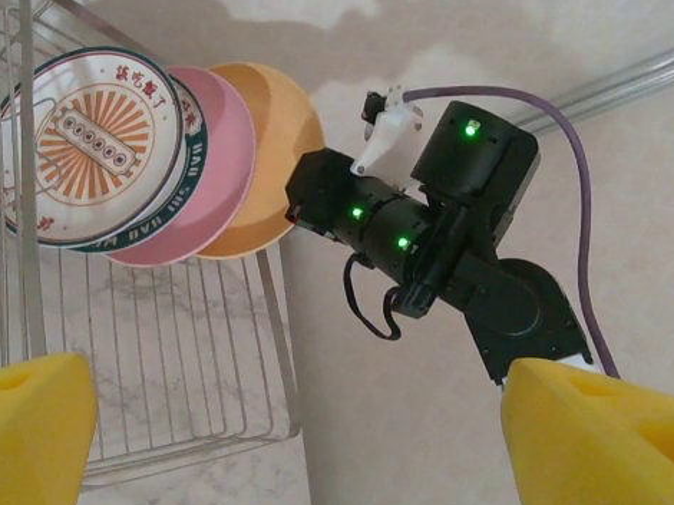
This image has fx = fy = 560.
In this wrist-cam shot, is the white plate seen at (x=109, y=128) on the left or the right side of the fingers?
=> left
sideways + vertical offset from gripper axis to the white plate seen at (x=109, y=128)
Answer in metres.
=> left: 0.163 m and down: 0.100 m
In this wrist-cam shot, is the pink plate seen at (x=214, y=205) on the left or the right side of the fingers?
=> left
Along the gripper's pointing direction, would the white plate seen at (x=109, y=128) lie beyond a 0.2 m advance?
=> yep
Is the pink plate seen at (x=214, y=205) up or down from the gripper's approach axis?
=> down
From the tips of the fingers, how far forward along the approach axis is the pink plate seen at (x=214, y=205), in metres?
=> ~0.374 m
